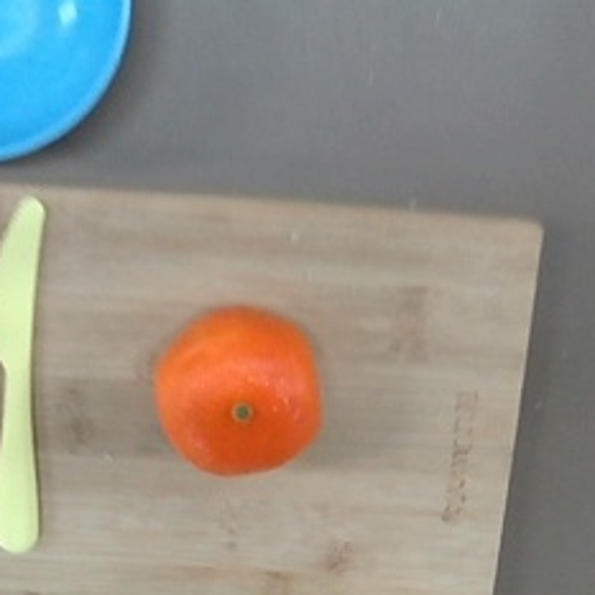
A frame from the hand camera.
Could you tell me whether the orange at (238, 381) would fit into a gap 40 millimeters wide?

No.

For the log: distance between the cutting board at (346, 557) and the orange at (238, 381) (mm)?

Roughly 135 millimeters.

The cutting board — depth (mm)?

Roughly 491 millimeters.

